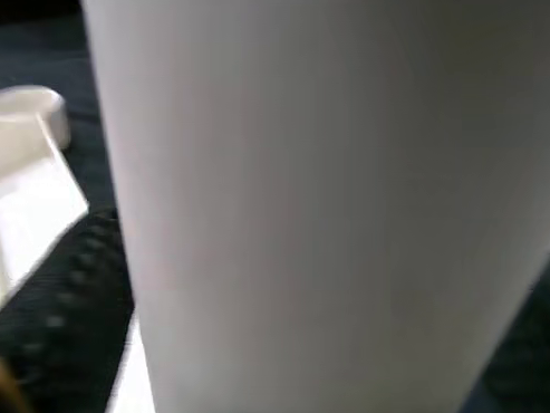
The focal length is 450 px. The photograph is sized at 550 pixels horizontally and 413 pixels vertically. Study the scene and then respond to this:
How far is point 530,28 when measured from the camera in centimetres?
4.4

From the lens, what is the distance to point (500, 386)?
0.07 m

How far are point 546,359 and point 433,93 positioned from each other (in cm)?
4.6

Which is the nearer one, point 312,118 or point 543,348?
point 312,118

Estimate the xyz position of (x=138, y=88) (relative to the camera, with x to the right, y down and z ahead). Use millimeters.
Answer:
(-15, -13, 49)

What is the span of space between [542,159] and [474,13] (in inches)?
0.70

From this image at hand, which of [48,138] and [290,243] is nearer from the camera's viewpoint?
[290,243]

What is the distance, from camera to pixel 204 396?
62 mm

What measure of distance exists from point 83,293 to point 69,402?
0.01m

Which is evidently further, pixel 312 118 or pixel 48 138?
pixel 48 138

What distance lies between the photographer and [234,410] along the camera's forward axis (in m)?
0.06

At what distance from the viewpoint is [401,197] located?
5.0 centimetres

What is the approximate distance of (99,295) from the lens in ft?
0.22

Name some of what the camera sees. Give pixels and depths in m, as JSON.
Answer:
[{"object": "white table leg", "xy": [337, 191], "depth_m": 0.050}]

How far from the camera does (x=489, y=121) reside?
1.84 inches

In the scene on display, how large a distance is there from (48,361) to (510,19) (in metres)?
0.07

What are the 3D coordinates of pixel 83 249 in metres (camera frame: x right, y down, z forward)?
(-0.030, 0.007, 0.070)

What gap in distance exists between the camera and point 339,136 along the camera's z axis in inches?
1.87
